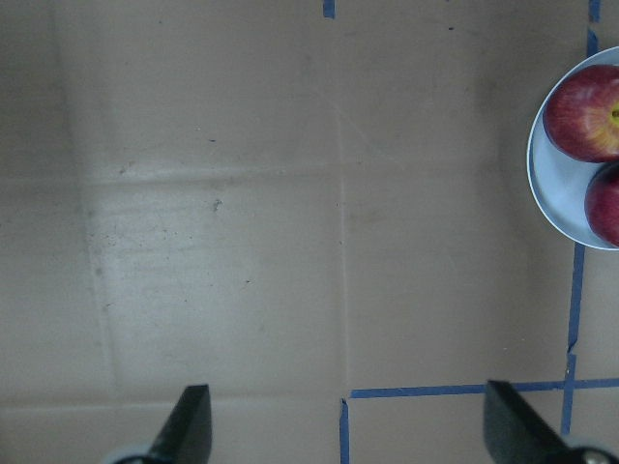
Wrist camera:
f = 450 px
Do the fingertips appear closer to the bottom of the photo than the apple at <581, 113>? Yes
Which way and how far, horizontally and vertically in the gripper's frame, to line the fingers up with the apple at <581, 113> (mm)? 196 mm right, 133 mm up
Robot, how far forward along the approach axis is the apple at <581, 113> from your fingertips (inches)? Roughly 7.8 in
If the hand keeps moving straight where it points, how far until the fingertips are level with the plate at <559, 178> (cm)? Roughly 26.5 cm
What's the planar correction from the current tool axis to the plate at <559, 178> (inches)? 8.6 in right, 3.3 in up
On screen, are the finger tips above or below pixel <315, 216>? Below
